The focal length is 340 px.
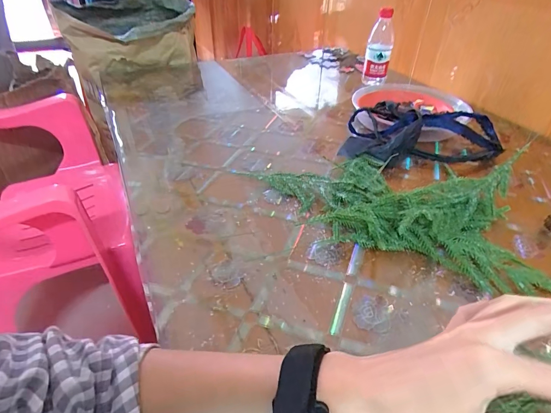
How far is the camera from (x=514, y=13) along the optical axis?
83.5cm

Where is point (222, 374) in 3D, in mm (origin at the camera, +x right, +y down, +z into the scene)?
(-37, 118, 241)

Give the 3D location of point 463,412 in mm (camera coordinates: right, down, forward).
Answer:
(94, 103, 173)

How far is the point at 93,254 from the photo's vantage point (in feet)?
2.243

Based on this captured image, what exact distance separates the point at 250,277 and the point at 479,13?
0.877m

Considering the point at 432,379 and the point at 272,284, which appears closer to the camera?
the point at 432,379

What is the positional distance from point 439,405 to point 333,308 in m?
0.186

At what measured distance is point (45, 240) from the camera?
790 millimetres

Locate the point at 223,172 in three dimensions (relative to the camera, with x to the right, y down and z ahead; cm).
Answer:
(-8.3, -5.4, 55.6)

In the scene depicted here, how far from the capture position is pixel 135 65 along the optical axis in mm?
926

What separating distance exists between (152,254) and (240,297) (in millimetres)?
128

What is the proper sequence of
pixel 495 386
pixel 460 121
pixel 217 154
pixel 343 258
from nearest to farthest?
pixel 495 386, pixel 343 258, pixel 217 154, pixel 460 121

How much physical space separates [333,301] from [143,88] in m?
0.807

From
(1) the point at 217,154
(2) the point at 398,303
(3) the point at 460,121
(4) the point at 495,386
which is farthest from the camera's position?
(3) the point at 460,121

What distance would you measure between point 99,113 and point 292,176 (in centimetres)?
80.5

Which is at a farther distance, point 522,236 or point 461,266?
point 522,236

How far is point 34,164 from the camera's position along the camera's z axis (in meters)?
1.015

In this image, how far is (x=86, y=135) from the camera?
1.036 meters

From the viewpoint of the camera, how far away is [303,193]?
51.3 centimetres

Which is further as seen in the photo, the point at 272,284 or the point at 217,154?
the point at 217,154

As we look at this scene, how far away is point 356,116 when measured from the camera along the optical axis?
680 mm

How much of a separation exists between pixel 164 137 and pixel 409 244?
1.575 ft

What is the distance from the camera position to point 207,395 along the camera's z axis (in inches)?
9.15
